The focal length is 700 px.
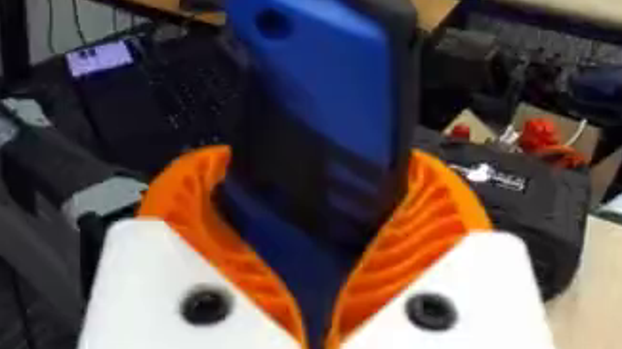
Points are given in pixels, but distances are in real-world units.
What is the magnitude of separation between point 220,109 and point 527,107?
1.983ft

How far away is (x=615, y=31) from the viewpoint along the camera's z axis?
6.645ft

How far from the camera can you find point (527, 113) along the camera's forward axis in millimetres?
1290

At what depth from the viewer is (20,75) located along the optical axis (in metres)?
2.36

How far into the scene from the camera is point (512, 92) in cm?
278.4

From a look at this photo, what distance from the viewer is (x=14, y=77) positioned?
2359 millimetres

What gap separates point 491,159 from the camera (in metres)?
0.84

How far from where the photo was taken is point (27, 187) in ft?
1.56

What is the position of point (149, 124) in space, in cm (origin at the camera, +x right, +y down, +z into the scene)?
(-22.8, -7.0, 97.8)

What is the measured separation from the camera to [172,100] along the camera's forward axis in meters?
1.03

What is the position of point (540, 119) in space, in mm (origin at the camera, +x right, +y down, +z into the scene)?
(405, -99, 1238)

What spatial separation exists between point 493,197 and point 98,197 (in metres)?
0.46

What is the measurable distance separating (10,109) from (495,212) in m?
0.49

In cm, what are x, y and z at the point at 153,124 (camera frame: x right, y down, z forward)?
(-22.2, -7.1, 97.9)

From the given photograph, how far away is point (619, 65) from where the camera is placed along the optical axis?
3058 millimetres

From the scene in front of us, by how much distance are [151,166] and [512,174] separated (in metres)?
0.45

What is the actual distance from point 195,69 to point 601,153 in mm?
741

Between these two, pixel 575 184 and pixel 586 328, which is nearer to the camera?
pixel 586 328

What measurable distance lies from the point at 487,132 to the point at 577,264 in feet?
1.81
